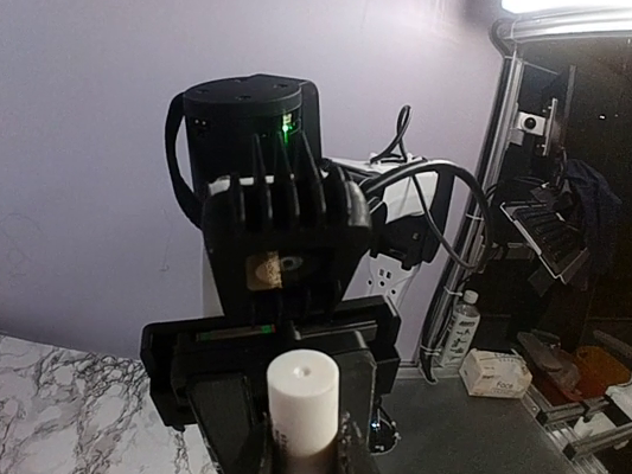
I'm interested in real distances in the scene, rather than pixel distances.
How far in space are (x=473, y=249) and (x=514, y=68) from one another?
365 mm

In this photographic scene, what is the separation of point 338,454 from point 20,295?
83.6 centimetres

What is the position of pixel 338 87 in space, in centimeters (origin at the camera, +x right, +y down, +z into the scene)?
(3.9, -24.9, 63.5)

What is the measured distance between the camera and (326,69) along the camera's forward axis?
62.2 centimetres

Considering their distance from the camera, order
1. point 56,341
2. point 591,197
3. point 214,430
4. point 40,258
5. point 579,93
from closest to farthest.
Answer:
point 214,430, point 579,93, point 40,258, point 56,341, point 591,197

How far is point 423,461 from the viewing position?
0.589 metres

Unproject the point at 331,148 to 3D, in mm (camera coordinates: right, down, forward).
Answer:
(26, -149, 668)

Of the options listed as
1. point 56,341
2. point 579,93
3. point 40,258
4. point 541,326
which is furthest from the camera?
point 541,326

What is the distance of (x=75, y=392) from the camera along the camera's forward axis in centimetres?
55.9

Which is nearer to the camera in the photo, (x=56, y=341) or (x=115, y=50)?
(x=115, y=50)

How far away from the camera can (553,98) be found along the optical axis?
0.627 metres

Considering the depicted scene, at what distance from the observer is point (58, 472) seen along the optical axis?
0.409 metres

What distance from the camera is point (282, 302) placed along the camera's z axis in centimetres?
10.7

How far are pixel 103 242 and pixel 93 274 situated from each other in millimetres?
71

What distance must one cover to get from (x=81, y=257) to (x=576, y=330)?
1.818 meters

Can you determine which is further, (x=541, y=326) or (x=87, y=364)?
(x=541, y=326)

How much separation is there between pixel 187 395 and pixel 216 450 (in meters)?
0.021

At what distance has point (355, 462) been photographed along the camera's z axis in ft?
0.235

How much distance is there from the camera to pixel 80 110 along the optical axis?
0.571 metres

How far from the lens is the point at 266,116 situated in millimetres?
169

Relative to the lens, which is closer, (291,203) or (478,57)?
(291,203)

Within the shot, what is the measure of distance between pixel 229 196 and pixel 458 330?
86.0cm

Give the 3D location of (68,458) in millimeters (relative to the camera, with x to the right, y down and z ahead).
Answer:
(-350, 319, 436)
